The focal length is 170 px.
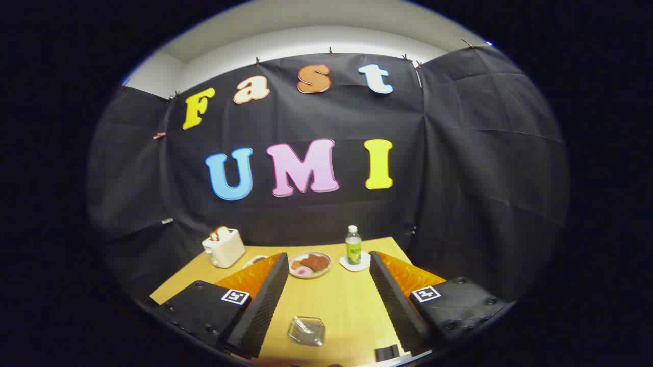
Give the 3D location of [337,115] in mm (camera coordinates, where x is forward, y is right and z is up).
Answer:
(830, 39, 470)

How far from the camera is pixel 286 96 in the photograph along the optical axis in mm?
794

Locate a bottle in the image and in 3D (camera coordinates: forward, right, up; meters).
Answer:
(353, 245), at (0.612, 0.089, -0.247)

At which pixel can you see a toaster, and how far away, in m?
(223, 246), 0.655 m

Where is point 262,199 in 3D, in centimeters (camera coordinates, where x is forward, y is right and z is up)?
(90.1, -38.4, -5.7)

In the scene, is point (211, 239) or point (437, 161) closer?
point (211, 239)

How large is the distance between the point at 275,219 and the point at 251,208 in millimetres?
167

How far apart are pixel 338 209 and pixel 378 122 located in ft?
1.999

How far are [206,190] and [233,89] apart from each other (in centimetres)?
78.6

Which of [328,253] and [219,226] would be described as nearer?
[328,253]

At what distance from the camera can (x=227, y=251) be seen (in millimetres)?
679

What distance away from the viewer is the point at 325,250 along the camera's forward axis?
0.857 metres

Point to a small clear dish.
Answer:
[306,331]

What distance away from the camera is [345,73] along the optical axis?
0.775 metres

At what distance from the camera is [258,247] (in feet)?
3.039

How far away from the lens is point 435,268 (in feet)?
2.678

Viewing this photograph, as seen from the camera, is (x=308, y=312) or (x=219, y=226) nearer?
(x=308, y=312)

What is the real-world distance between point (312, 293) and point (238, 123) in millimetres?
1055

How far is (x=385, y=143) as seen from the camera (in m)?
0.870

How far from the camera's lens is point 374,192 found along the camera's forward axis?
3.035 feet
